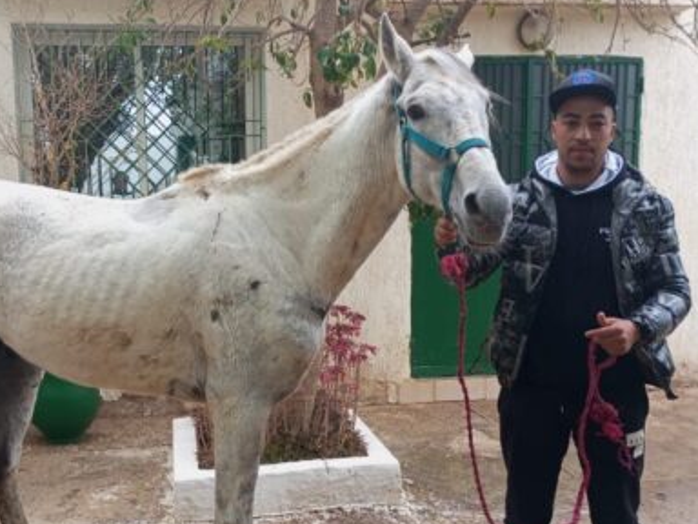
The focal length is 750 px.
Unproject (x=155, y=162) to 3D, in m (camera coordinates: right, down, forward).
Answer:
(-1.45, -0.74, 5.53)

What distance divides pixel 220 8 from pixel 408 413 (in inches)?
130

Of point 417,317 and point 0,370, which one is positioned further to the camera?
point 417,317

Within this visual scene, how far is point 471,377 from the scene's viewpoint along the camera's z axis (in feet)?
20.4

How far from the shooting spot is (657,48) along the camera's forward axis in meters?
6.53

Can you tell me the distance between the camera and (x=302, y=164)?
8.08ft

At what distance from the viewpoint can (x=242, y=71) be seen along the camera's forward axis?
16.3ft

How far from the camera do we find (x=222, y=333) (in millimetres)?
2328

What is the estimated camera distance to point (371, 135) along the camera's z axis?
7.62 ft

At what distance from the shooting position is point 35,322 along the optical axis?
2440 millimetres

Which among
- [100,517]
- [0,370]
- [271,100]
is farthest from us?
[271,100]

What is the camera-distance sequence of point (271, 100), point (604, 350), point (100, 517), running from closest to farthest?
1. point (604, 350)
2. point (100, 517)
3. point (271, 100)

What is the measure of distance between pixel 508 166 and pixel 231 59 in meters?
2.34

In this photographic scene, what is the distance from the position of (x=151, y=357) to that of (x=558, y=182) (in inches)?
57.0

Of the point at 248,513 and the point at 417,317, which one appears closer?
the point at 248,513

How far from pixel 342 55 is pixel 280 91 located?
6.86ft

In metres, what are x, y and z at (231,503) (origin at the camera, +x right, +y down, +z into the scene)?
(-0.38, 0.79, 2.37)

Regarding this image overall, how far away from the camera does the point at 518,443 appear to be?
2540 millimetres

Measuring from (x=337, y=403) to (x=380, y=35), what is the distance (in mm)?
2591

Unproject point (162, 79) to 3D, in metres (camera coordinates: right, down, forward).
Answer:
(-1.37, -1.34, 5.48)

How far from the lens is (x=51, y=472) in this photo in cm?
428

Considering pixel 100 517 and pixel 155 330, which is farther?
pixel 100 517

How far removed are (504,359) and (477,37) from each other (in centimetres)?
421
